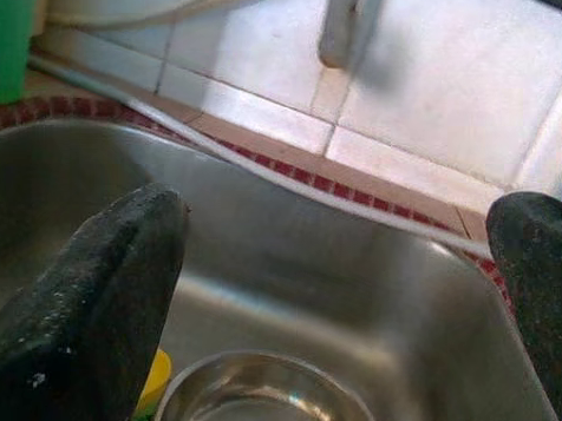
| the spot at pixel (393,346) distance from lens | 17.4 inches |
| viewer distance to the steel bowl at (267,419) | 14.8 inches |
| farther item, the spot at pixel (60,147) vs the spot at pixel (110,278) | the spot at pixel (60,147) |
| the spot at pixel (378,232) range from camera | 16.6 inches |
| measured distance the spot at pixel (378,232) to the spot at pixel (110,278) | 14.7 inches |
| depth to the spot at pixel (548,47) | 17.1 inches |
